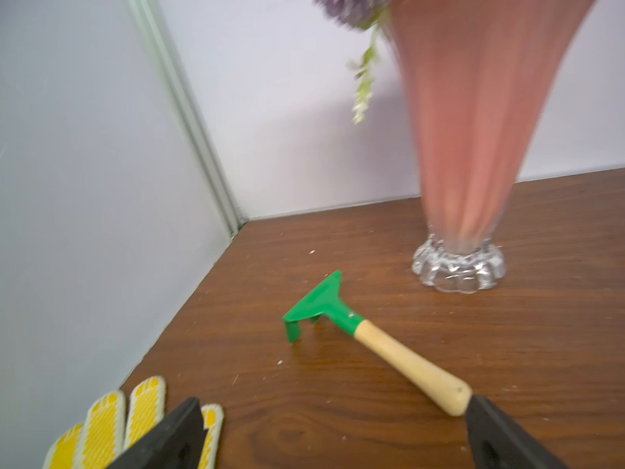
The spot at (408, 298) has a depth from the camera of 26.7 cm.
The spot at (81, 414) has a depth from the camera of 27.8 cm.
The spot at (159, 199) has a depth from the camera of 41.7 cm.
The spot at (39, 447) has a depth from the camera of 24.5 cm.
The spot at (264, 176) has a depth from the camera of 54.5 cm.
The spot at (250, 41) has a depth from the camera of 44.5 cm.
